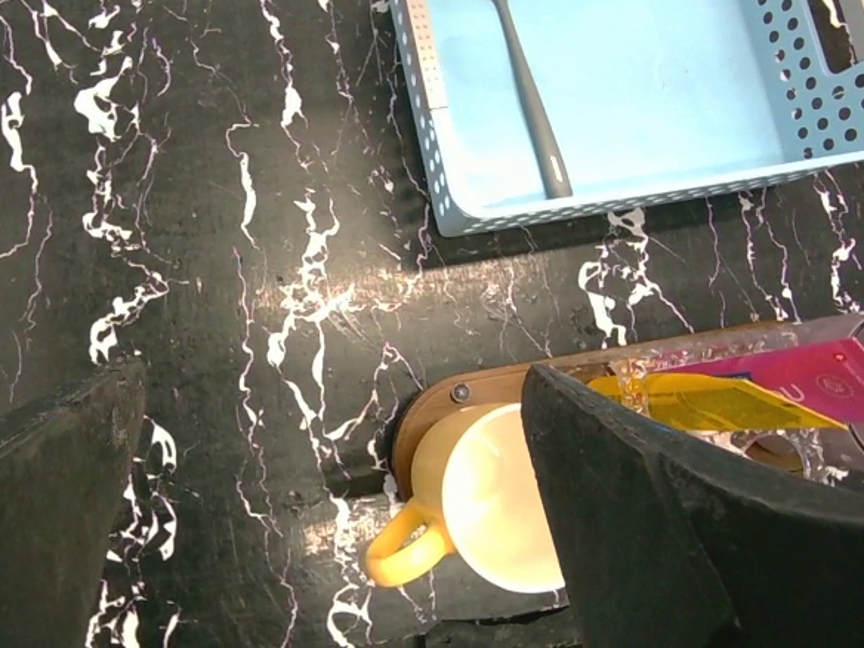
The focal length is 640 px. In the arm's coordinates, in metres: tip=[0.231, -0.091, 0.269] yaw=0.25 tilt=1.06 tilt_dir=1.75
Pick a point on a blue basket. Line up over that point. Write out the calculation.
Blue basket: pixel (699, 101)
Spot straight below the gripper: (284, 398)
Gap right in the picture ≈ 0.296 m
Gap up in the picture ≈ 0.213 m
Picture right, in the arm's axes = (cos(yaw), sin(yaw)) = (cos(0.25), sin(0.25)) = (0.969, 0.247)
Picture up, in the arm's axes = (-sin(yaw), cos(yaw)) = (-0.247, 0.969)
Move = gap right × picture right + gap up × picture up = 0.296 × (0.969, 0.247) + 0.213 × (-0.247, 0.969) = (0.234, 0.280) m
New position = tip + move = (0.231, -0.091) + (0.234, 0.280) = (0.465, 0.189) m
Distance to move = √(0.234² + 0.280²) = 0.365 m
Lined up already (within 0.02 m)? 0.365 ≥ 0.02, so no
